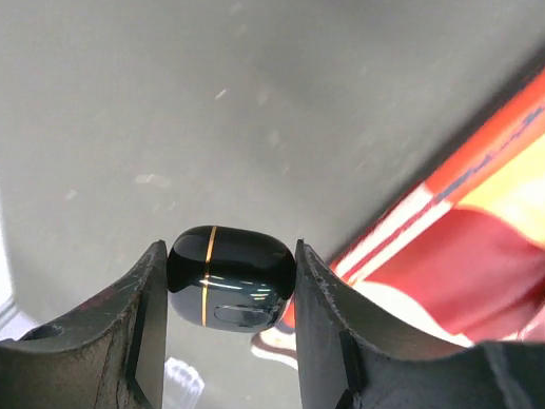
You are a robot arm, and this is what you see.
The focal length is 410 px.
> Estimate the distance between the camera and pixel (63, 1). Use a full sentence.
Measured from the camera, pixel (63, 1) is 26.3 centimetres away.
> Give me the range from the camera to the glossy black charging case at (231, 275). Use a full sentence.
In this image, the depth of the glossy black charging case at (231, 275) is roughly 10.9 centimetres.
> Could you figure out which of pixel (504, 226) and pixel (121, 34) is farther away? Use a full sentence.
Looking at pixel (504, 226) and pixel (121, 34), the one further back is pixel (121, 34).
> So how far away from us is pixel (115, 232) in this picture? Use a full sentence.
Pixel (115, 232) is at a depth of 42.4 centimetres.
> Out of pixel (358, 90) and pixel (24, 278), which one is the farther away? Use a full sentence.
From the camera's viewpoint, the farther of pixel (358, 90) and pixel (24, 278) is pixel (24, 278).
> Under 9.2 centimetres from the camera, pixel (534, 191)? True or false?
false
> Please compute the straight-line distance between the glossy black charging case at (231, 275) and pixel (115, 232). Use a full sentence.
Going straight from the glossy black charging case at (231, 275) to pixel (115, 232) covers 35.1 centimetres.
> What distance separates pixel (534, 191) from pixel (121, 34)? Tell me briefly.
Straight-line distance, pixel (534, 191) to pixel (121, 34): 25.0 centimetres.
